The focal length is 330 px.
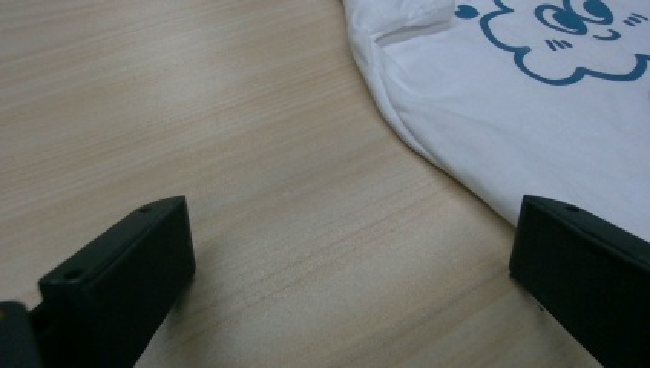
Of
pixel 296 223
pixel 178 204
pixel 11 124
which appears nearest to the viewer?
pixel 178 204

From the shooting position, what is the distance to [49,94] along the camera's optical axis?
0.137 m

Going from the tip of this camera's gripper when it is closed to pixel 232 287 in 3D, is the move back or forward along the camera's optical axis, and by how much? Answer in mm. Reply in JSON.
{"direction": "back", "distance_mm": 19}

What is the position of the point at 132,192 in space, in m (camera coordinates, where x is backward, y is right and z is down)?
(-0.111, -0.065, 0.003)

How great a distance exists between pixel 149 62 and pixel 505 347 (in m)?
0.171

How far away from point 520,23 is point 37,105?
219 mm

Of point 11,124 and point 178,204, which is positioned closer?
point 178,204

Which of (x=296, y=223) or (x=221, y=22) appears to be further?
(x=221, y=22)

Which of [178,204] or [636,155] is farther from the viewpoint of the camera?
[636,155]

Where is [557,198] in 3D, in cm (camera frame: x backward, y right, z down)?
(-10.8, 7.6, 0.5)

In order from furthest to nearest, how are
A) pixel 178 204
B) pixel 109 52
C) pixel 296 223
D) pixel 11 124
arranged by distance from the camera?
pixel 109 52
pixel 11 124
pixel 296 223
pixel 178 204

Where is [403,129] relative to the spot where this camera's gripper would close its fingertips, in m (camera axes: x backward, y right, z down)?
(-0.014, 0.021, -0.028)

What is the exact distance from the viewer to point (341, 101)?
0.136 metres

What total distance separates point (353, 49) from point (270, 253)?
0.322 feet

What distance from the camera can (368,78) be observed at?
0.464ft

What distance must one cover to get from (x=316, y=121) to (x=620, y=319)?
0.336 ft

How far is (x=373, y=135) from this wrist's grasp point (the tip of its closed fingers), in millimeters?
30

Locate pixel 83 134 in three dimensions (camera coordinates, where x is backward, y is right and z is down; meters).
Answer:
(-0.125, -0.092, -0.019)

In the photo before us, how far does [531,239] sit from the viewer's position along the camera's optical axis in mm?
79

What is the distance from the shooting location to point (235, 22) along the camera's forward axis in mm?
166

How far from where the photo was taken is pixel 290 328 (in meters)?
0.088

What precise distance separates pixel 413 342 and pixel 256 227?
5.5 centimetres

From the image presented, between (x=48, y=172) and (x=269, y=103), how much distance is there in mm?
82

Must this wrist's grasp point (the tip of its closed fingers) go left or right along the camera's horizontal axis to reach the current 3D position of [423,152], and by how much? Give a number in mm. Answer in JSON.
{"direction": "right", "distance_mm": 27}

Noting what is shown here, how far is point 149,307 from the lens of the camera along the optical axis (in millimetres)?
67

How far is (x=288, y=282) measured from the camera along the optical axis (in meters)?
0.095

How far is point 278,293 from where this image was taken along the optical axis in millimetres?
94
